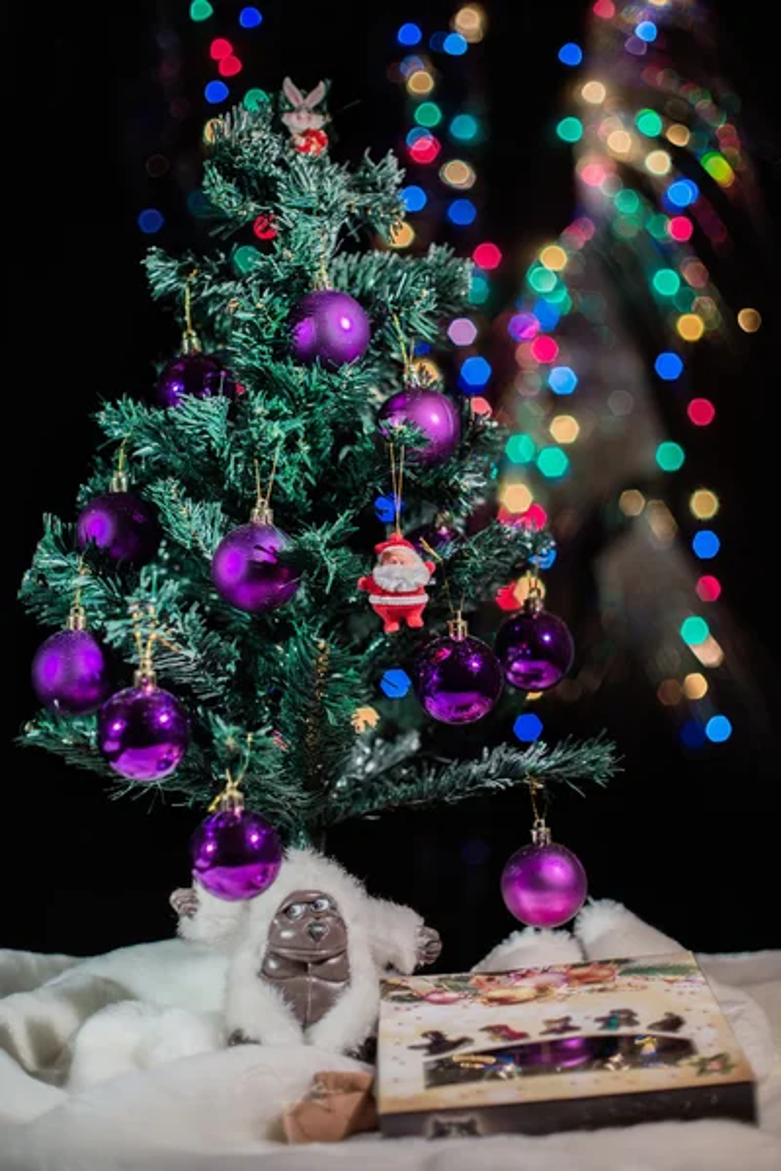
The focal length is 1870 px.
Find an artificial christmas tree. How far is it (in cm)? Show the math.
Position in the image: (291, 566)
Opposite edges: (250, 894), (286, 86)
Size in pixels = √((286 - 250)² + (894 - 86)²) = 809 px
True size ≈ 46.6 cm
Distance from the camera = focal length × true size / size in pixels = 1870 × 46.6 / 809 = 107.7 cm
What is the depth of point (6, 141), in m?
1.266
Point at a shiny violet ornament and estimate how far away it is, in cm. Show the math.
Position in the image: (143, 730)
Opposite edges: (143, 674), (143, 779)
Size in pixels = 779 - 674 = 105 px
True size ≈ 5.4 cm
Distance from the camera = focal length × true size / size in pixels = 1870 × 5.4 / 105 = 96.2 cm
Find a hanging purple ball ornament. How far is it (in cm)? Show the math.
Position in the image: (457, 678)
Opposite edges: (455, 619), (459, 723)
Size in pixels = √((459 - 455)² + (723 - 619)²) = 104 px
True size ≈ 5.8 cm
Distance from the camera = focal length × true size / size in pixels = 1870 × 5.8 / 104 = 104.3 cm
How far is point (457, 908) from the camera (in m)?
1.323
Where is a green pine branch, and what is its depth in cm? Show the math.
Position in the image: (473, 777)
Opposite edges: (330, 801), (614, 754)
Size in pixels = √((614 - 330)² + (801 - 754)²) = 288 px
True size ≈ 17.0 cm
Distance from the camera = focal length × true size / size in pixels = 1870 × 17.0 / 288 = 110.4 cm
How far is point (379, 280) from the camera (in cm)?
111.4
